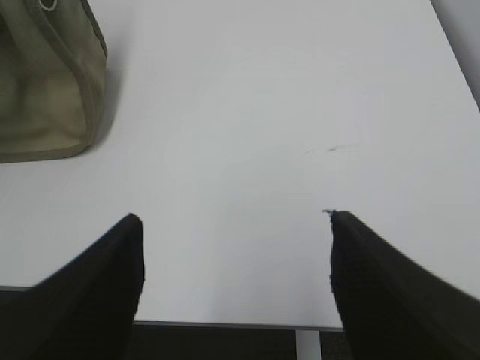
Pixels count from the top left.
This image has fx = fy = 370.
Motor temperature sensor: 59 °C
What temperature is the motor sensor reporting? The motor sensor reports 59 °C.
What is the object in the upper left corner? Looks like an olive-brown fabric bag
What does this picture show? A mostly bare white surface is seen from above, with an olive-brown object at one corner and two dark gripper fingers reaching in from the bottom.
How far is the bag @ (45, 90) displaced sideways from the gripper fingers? 17.7 centimeters left
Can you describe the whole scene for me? The camera looks down on a plain white surface, like a tabletop, that is almost empty apart from a few small dark marks. An olive-brown item that looks like a fabric bag sits partly in view at the top left. Two dark gripper fingers come in from the lower corners, and a dark area lies beyond the near edge of the surface.
